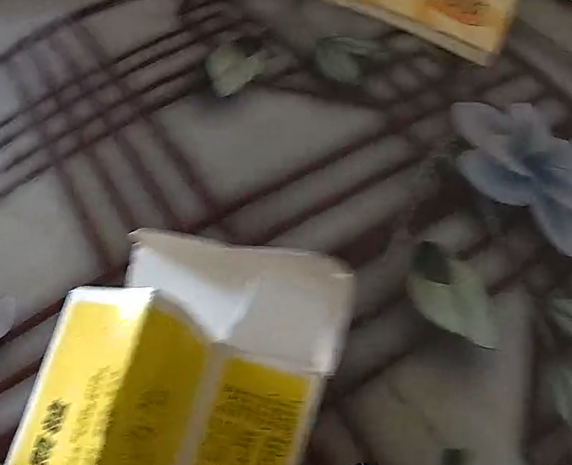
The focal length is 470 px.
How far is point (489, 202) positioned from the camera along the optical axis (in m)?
0.183

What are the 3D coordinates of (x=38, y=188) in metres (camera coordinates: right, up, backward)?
(-0.107, 0.023, -0.186)

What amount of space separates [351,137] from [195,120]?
0.068 m

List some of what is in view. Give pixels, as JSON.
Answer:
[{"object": "patterned glass table", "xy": [522, 363]}]

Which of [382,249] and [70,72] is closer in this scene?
[382,249]

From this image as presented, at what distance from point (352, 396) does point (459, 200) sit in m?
0.091

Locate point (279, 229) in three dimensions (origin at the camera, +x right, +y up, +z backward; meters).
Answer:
(-0.003, 0.001, -0.174)

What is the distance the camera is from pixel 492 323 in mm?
159

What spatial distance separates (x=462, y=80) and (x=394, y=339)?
0.141m

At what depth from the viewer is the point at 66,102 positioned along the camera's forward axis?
211mm

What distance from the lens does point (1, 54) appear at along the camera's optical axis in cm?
23.9

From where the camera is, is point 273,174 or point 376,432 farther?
point 273,174

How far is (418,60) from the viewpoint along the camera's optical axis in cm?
22.2

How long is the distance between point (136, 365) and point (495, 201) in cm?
15.8

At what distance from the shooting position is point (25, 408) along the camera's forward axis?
14.0 cm

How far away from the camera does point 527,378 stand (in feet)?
0.490

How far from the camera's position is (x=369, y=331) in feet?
0.512

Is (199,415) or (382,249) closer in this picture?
(199,415)
